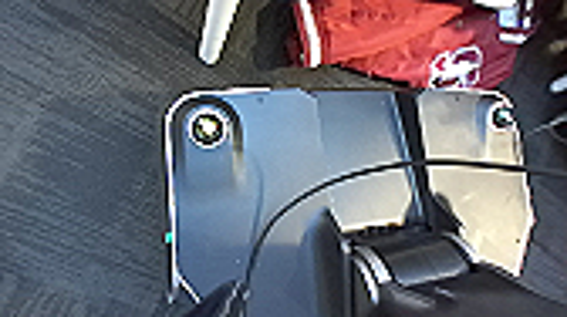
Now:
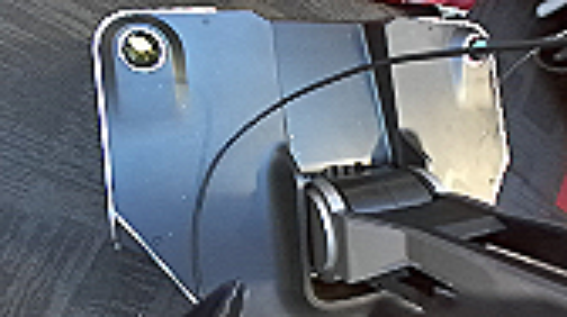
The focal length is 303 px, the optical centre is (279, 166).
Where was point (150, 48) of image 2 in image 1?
[214, 127]
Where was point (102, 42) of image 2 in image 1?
[174, 122]
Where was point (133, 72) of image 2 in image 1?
[199, 149]
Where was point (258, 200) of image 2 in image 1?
[304, 260]
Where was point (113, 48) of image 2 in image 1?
[183, 128]
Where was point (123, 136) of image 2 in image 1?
[188, 205]
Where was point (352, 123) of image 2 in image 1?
[386, 184]
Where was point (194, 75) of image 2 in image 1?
[250, 148]
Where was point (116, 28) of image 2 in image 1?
[187, 109]
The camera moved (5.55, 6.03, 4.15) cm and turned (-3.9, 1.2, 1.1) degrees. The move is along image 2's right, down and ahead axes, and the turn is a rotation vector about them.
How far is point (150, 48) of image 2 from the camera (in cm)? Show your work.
Match in image 1: (214, 127)
Lens distortion: small
Corrected for the turn = (214, 127) rotated by (3.9, -1.2, -1.1) degrees = (206, 107)
Shift in y = 107 - 48 = 59 px
Pixels from centre = 107 - 166 = -59 px
Depth = (focal length * move down - pixels from centre * move ahead) / shift = (303 * 6.03 - (-59) * 4.15) / 59 = (1827.09 - (-244.85)) / 59 = 2071.94 / 59 = 35.1 cm
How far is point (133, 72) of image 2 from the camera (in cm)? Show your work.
Match in image 1: (199, 149)
Lens distortion: small
Corrected for the turn = (199, 149) rotated by (3.9, -1.2, -1.1) degrees = (191, 130)
Shift in x = 191 - 133 = 58 px
Pixels from centre = 191 - 279 = -88 px
Depth = (focal length * move right - pixels from centre * move ahead) / shift = (303 * 5.55 - (-88) * 4.15) / 58 = (1681.65 - (-365.2)) / 58 = 2046.85 / 58 = 35.3 cm
